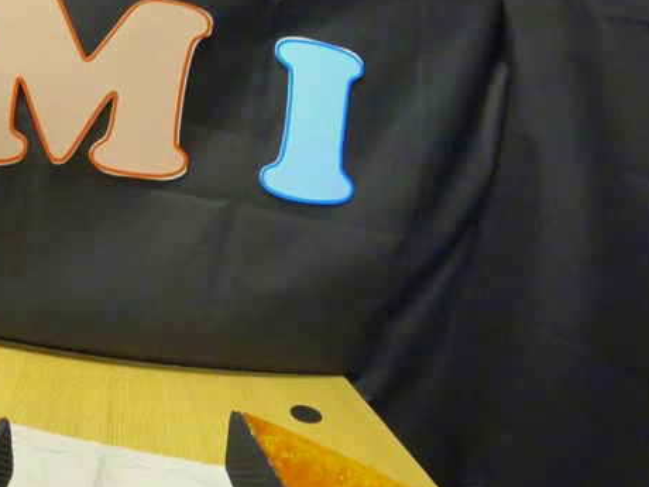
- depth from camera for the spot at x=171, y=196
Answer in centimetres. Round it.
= 60
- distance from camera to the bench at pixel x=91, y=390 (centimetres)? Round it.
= 52
